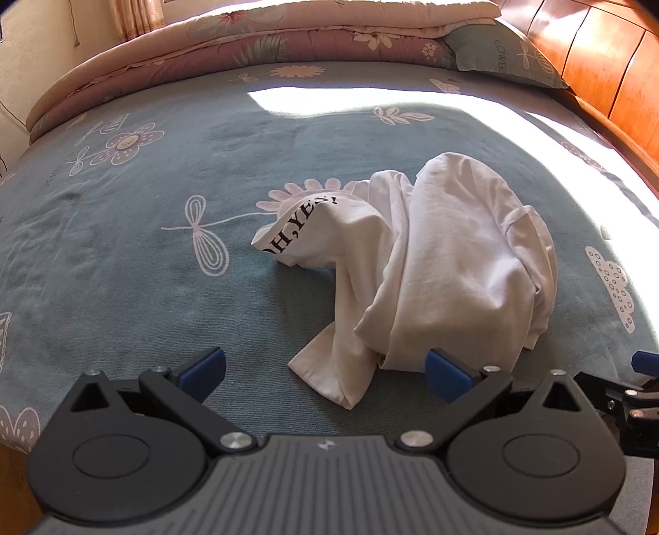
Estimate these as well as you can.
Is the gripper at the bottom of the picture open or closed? Open
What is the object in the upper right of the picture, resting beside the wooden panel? A pillow
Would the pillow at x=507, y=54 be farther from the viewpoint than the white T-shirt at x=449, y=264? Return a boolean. True
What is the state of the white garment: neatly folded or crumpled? The white garment is crumpled in a loose heap.
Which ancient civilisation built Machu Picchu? The Inca
